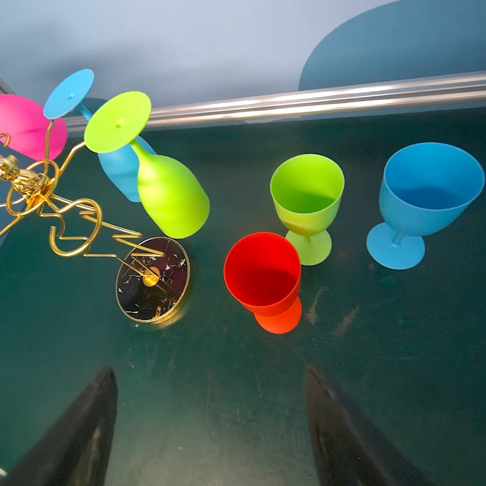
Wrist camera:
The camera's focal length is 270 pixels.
If the picture were gradually cropped from its left side, which of the green cup located at column 308, row 179 or the blue cup located at column 433, row 176 would survive longer?
A) the blue cup
B) the green cup

A

Which one, the green cup located at column 308, row 179 or the blue cup located at column 433, row 176, is not the rightmost of the two?
A) the blue cup
B) the green cup

B

